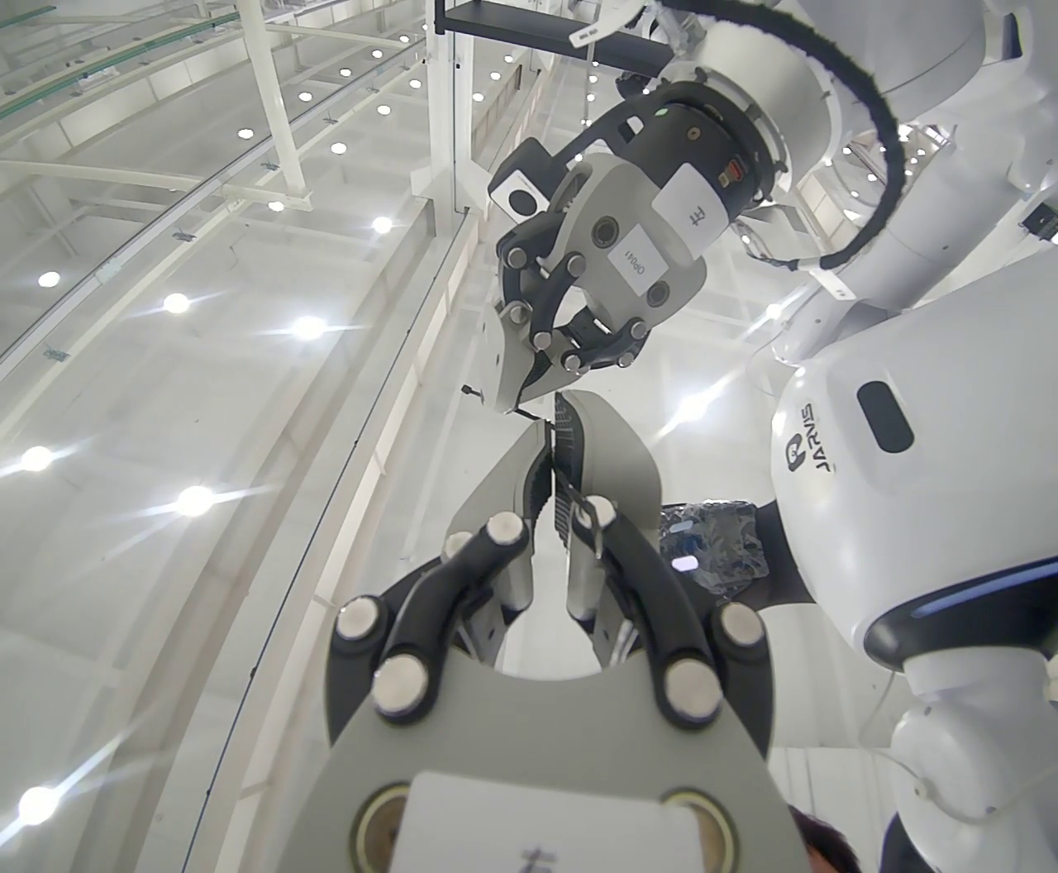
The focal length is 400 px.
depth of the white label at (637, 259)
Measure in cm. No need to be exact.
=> 17cm
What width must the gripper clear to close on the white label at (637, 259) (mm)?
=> 18mm
